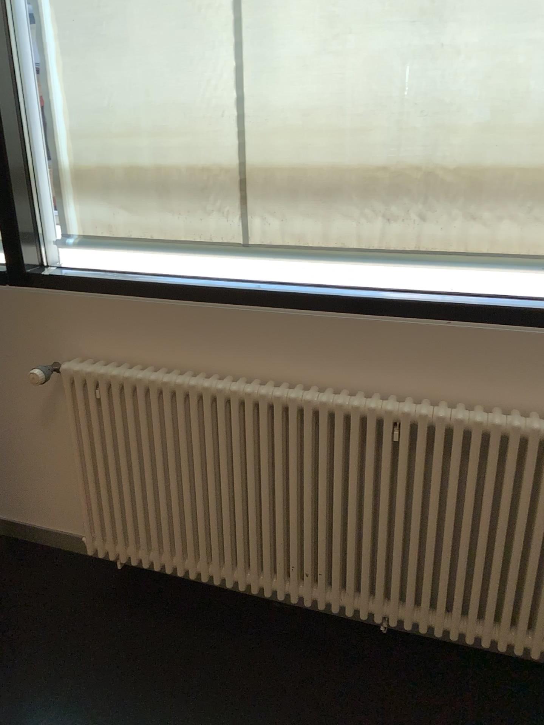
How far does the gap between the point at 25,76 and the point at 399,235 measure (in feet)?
4.16

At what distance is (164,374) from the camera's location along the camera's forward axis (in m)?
1.89

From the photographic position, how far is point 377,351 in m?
1.71

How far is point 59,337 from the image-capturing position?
212cm

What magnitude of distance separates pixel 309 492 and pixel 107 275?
959 millimetres

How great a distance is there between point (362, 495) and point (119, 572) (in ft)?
3.45

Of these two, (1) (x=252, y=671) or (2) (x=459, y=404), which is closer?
(2) (x=459, y=404)

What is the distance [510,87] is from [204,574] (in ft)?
5.81

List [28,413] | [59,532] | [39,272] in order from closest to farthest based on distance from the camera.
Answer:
[39,272], [28,413], [59,532]

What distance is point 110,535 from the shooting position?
7.30 ft

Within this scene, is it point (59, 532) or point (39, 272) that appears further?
point (59, 532)

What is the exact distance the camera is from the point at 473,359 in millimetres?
1615

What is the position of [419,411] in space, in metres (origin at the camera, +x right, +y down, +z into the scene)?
(0.40, 0.15, 1.64)

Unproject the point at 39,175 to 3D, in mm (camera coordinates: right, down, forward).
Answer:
(-757, -586, 1981)

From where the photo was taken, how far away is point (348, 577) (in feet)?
6.20

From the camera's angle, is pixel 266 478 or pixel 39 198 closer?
pixel 266 478

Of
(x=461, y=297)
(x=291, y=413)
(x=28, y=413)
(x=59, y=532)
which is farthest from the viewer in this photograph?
(x=59, y=532)

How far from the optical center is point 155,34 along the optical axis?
6.07 ft

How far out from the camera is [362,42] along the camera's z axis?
1.68 metres

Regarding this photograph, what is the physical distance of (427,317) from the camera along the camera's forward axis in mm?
1634

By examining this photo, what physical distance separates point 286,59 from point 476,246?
77 cm

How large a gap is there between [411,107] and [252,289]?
669 millimetres

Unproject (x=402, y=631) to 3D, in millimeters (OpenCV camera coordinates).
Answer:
(428, 902, 1969)
